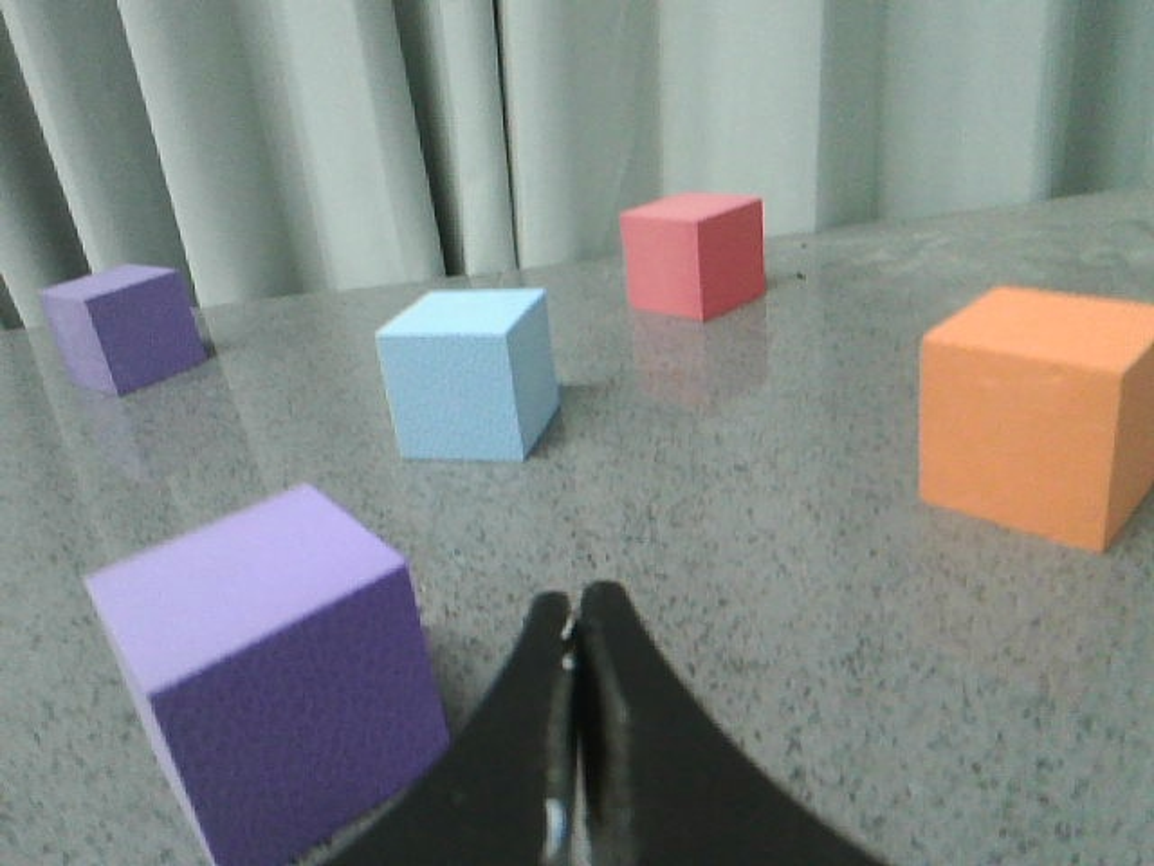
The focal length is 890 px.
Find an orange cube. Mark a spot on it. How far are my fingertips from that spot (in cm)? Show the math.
Where the fingertips would meet: pixel (594, 656), depth ≈ 11.7 cm
Orange cube: pixel (1035, 439), depth ≈ 28.0 cm
Ahead = object depth - fingertip depth = 28.0 - 11.7 = 16.3 cm
Right of the fingertips ≈ 14.2 cm
Down from the fingertips ≈ -2.3 cm
Straight-line distance = √(ahead² + right² + down²) = √(16.3² + 14.2² + (-2.3)²) = 21.7 cm
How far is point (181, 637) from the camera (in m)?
0.198
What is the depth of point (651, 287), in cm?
54.4
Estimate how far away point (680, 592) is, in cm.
28.9
